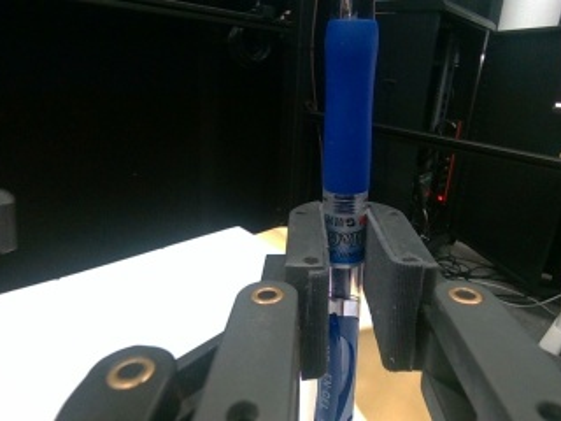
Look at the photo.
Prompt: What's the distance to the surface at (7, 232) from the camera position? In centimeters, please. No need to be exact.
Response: 17 cm

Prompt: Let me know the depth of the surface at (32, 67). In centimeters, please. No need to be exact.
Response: 93 cm

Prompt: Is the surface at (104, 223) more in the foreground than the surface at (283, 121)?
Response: yes

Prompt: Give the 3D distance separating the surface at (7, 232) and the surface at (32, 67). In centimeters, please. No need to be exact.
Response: 96 cm

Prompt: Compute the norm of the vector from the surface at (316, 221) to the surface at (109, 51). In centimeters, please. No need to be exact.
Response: 112 cm

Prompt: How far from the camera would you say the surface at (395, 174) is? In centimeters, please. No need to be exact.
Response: 148 cm

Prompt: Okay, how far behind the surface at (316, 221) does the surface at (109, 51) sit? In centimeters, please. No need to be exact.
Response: 94 cm

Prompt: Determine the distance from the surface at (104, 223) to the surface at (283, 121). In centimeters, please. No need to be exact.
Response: 70 cm

